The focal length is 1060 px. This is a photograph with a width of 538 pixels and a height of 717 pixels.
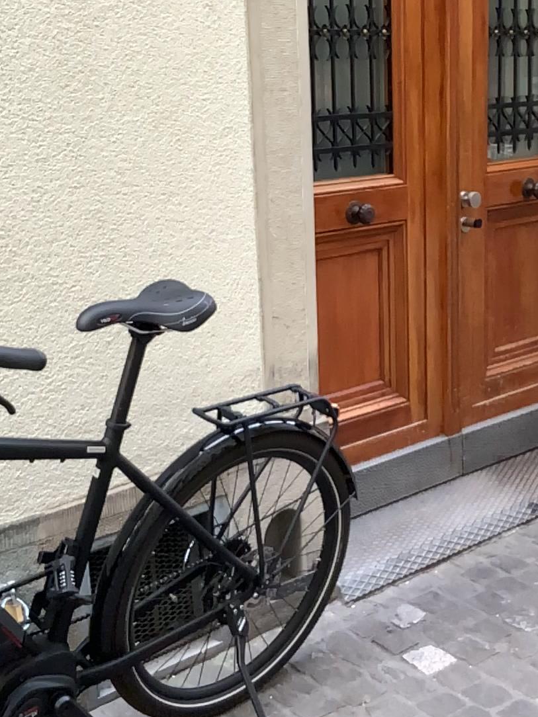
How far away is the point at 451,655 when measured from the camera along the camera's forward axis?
2.67 meters

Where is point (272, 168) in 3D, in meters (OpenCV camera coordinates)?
(0.01, -0.47, 2.62)

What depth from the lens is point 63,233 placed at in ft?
7.53

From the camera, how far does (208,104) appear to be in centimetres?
246

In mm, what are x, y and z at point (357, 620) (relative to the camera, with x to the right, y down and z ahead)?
(235, 696, 2858)

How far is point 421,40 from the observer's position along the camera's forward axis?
10.6ft

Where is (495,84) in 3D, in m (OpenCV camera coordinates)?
(0.77, -0.92, 3.53)

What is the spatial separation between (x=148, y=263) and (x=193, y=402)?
1.20 feet

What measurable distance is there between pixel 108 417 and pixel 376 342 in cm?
144

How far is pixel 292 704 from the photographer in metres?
2.50

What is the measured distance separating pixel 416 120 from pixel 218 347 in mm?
1136

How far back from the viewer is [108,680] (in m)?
2.27

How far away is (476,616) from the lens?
2858 millimetres

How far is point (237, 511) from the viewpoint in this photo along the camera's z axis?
262cm

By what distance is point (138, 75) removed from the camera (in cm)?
233
